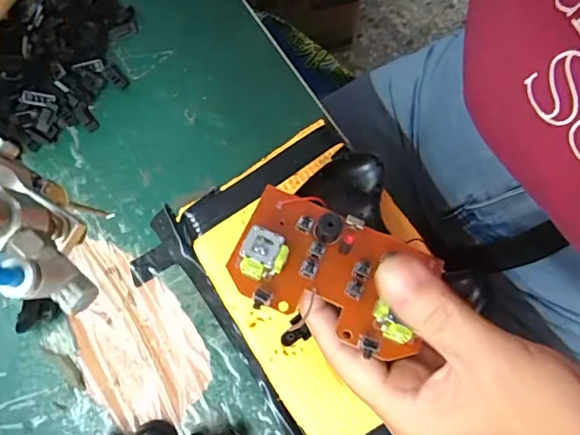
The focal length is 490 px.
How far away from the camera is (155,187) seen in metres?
0.319

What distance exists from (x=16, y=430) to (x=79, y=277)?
241 mm

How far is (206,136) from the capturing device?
0.326 meters

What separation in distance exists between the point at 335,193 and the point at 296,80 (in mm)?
93

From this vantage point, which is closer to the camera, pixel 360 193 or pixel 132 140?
pixel 360 193

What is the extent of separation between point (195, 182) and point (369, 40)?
0.965 metres

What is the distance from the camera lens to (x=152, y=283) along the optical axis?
30.8 cm

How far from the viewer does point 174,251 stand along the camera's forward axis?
0.311 meters

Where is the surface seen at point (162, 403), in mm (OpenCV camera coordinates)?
(-77, 113, 294)

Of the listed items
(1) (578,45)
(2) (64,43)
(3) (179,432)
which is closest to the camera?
(1) (578,45)

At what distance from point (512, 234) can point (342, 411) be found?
0.210 metres

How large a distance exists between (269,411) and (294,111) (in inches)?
7.53

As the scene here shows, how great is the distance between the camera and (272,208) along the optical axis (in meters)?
0.230

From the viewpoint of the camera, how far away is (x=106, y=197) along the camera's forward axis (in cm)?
32.0

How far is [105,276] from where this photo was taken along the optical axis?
0.311m

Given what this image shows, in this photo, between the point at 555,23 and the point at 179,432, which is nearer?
the point at 555,23

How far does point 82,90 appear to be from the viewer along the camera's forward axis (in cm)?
32.9

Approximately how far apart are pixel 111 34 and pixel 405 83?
28.2cm

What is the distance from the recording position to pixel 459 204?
16.27 inches

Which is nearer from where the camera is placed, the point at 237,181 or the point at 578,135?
the point at 578,135

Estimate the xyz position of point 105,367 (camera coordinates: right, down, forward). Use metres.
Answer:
(-0.114, 0.093, 0.299)

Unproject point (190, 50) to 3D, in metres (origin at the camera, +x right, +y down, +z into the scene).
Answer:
(-0.069, -0.116, 0.338)

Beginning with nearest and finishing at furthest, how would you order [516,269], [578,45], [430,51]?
[578,45] < [516,269] < [430,51]
